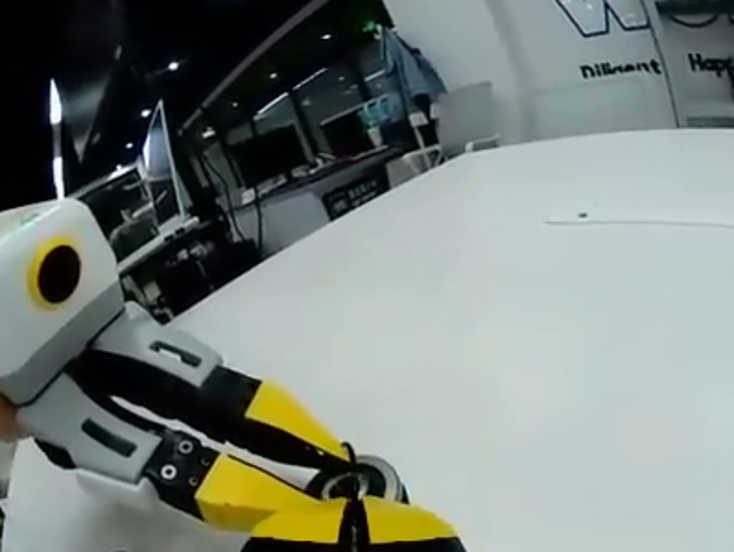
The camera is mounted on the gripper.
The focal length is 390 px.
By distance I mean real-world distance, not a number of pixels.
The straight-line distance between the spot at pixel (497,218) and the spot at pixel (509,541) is 37.7 centimetres.
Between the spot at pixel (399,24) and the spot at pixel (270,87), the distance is 239.9 centimetres.
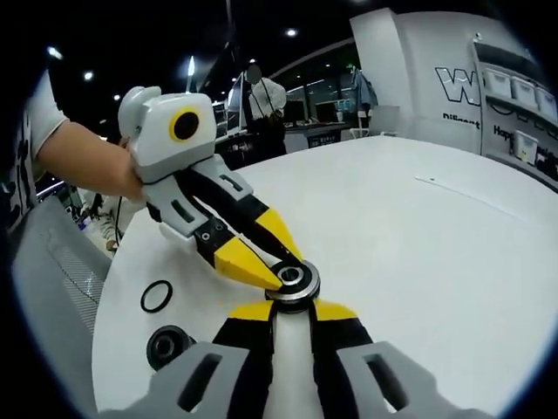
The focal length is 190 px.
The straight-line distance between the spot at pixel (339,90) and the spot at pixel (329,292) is 394.0 centimetres.
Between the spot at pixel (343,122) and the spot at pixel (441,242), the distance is 251.4 centimetres.
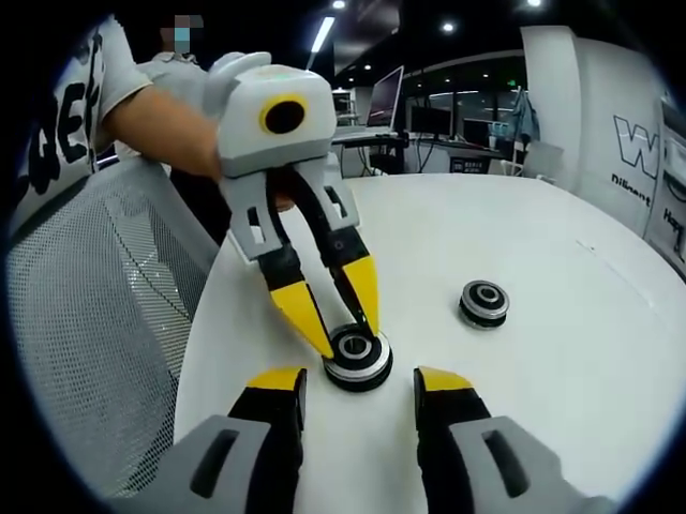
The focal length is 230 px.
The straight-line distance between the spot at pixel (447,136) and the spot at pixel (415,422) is 309.3 centimetres.
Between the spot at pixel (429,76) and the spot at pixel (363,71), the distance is 145.8 centimetres.
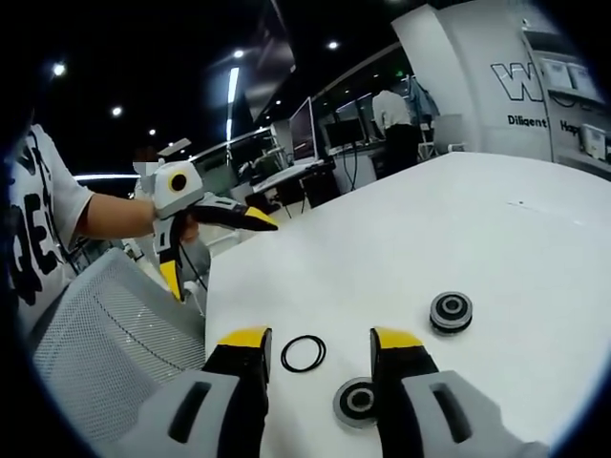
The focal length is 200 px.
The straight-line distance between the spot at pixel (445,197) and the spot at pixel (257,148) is 493.9 centimetres.
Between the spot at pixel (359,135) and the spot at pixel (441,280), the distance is 291.7 centimetres.
